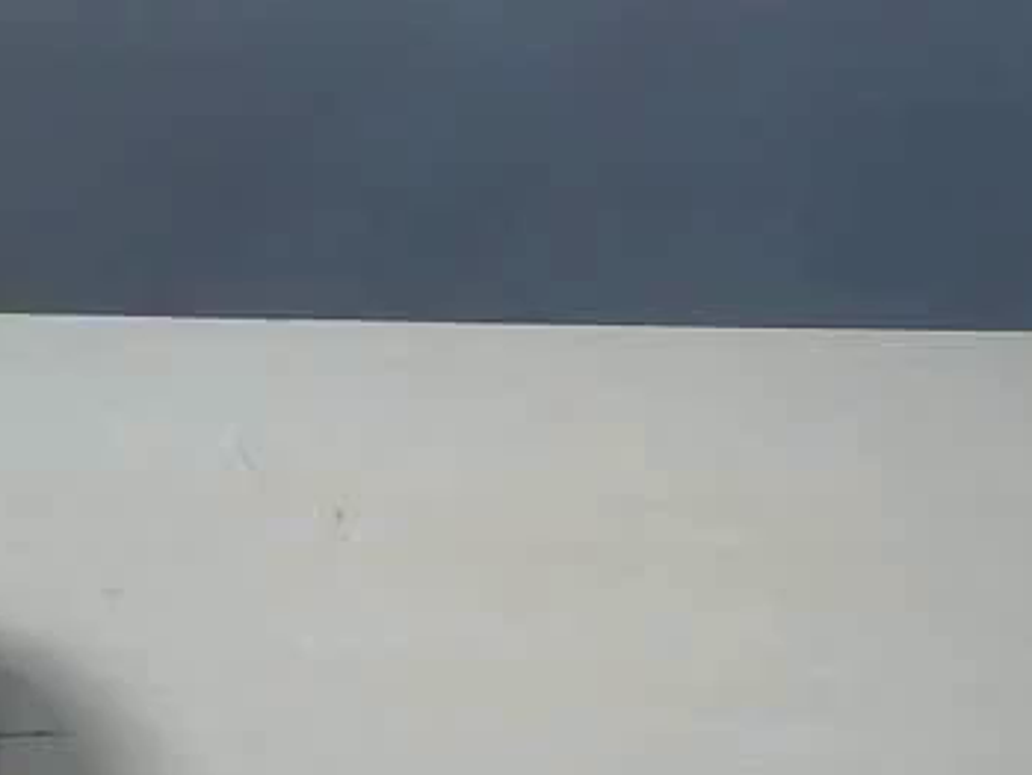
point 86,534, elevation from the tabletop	0.0 centimeters
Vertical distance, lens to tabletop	27.6 centimeters
